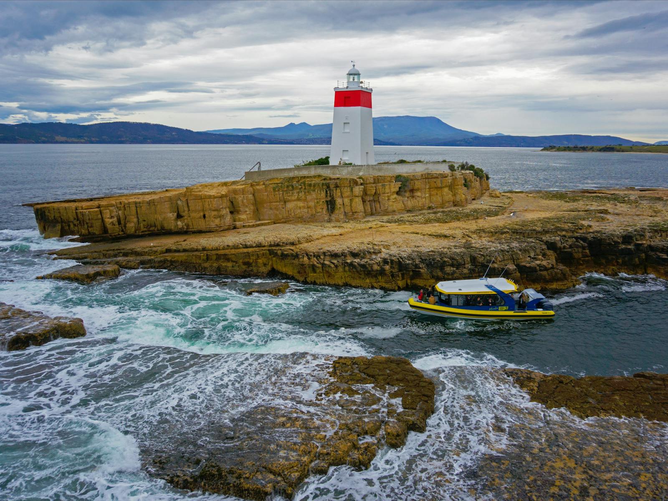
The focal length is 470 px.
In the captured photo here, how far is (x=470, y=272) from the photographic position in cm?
2531

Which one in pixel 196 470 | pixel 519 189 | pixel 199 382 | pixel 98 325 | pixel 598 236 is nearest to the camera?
pixel 196 470

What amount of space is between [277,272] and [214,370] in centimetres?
1136

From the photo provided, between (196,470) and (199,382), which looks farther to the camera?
(199,382)

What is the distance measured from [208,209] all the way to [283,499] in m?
23.5

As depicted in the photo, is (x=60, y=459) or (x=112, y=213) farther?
(x=112, y=213)

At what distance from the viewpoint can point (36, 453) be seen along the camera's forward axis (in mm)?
12195

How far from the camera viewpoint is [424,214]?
3394 cm

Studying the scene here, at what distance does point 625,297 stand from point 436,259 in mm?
9640

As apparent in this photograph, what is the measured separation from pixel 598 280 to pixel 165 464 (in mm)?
24171

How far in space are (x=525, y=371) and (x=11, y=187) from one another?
7265cm

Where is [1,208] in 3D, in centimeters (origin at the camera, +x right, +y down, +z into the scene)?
(-3417, -436, 4797)

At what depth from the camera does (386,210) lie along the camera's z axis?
34.2 meters

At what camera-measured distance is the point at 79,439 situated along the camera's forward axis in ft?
41.8

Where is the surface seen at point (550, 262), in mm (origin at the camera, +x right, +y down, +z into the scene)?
(11845, 674, 25516)

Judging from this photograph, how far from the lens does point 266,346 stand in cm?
1830

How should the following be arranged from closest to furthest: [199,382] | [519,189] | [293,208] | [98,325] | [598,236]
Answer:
1. [199,382]
2. [98,325]
3. [598,236]
4. [293,208]
5. [519,189]

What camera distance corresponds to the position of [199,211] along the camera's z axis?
31453 mm

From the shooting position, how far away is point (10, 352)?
17578 millimetres

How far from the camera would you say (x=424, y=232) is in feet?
95.7

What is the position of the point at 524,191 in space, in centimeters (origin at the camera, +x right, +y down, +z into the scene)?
(2206, -689, 5397)

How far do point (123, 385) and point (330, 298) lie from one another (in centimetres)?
1100

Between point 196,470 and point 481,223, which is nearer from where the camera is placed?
point 196,470
